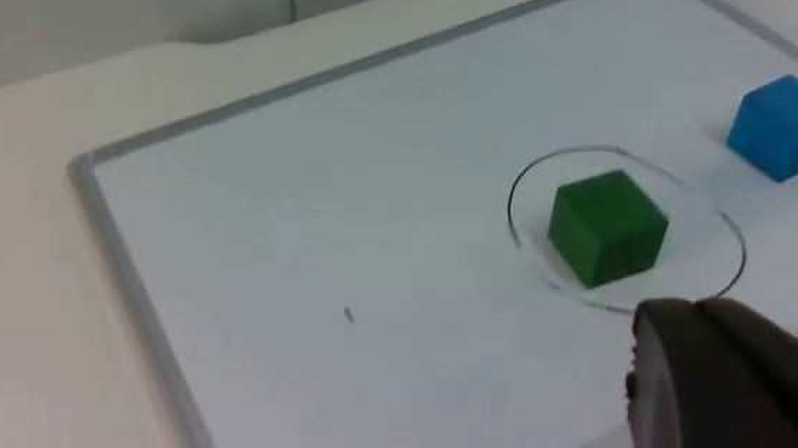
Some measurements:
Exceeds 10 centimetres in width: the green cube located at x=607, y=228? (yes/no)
no
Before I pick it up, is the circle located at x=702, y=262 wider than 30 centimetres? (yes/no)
no
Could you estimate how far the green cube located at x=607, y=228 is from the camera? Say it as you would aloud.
fifty-four centimetres
